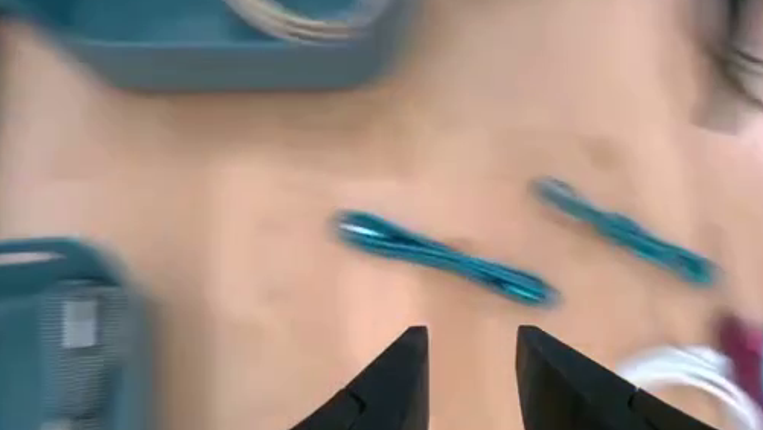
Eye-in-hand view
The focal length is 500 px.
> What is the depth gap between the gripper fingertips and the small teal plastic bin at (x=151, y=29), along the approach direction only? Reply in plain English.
In the gripper's forward direction, the gap from the tips to the small teal plastic bin at (x=151, y=29) measures 31.8 centimetres.
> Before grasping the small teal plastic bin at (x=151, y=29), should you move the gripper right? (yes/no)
no
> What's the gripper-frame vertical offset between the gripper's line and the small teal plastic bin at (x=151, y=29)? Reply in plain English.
The TCP, moving up or down in the tool frame to center on the small teal plastic bin at (x=151, y=29), needs to go 9.1 centimetres up.
